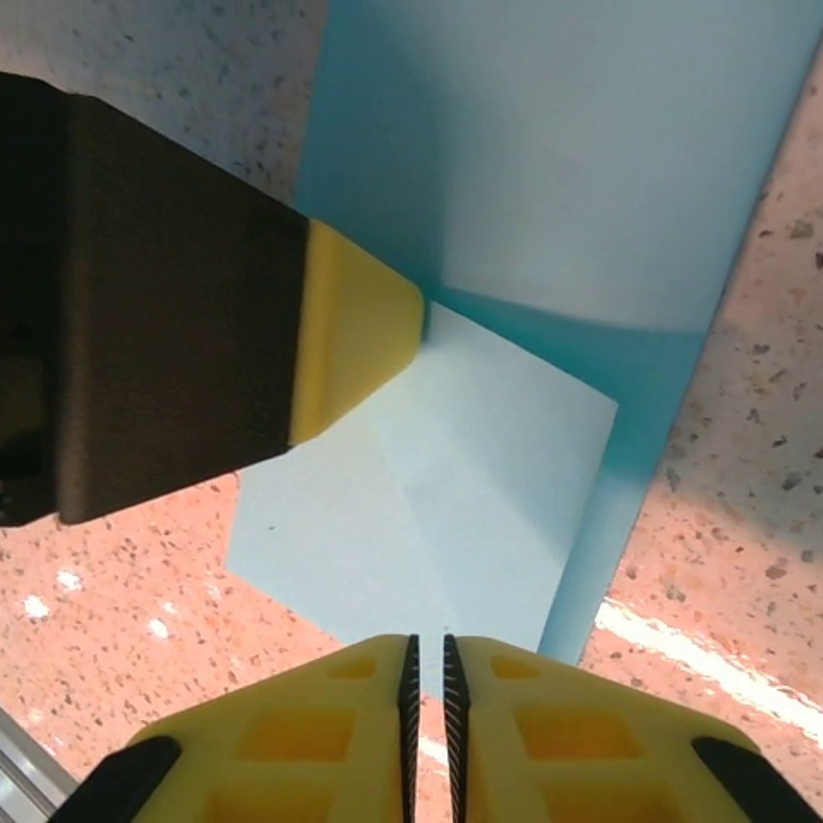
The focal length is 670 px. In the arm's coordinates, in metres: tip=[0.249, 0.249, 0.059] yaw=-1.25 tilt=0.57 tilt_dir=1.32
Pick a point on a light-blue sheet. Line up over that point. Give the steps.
Light-blue sheet: pixel (554, 163)
Where the gripper would land: (552, 547)
Error right in the image ≈ 0.000 m
Error up in the image ≈ 0.076 m
Image right, in the arm's axes = (cos(yaw), sin(yaw)) = (cos(-1.25), sin(-1.25)) = (0.315, -0.949)
Image up, in the arm's axes = (-sin(yaw), cos(yaw)) = (0.949, 0.315)
Move = error right × image right + error up × image up = 0.000 × (0.315, -0.949) + 0.076 × (0.949, 0.315) = (0.072, 0.024) m
Target = tip + move = (0.249, 0.249) + (0.072, 0.024) = (0.321, 0.273) m
Distance to move = √(0.072² + 0.024²) = 0.076 m
Lined up before moving (within 0.02 m)? 0.076 ≥ 0.02, so no
